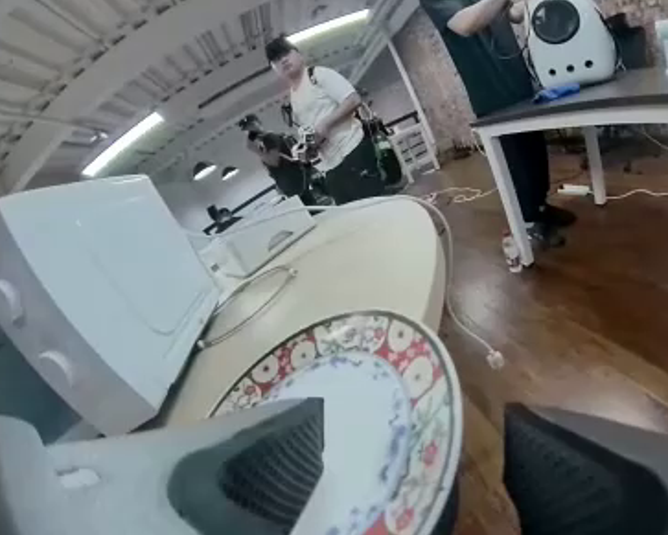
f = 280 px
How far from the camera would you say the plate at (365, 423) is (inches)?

5.1 inches.

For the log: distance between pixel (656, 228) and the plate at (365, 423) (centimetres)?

158.4 centimetres.

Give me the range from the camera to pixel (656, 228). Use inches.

28.9 inches.

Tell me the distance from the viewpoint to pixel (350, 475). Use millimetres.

109 millimetres.

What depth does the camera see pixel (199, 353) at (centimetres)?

37.0 centimetres.

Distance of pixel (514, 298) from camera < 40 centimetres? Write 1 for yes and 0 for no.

0

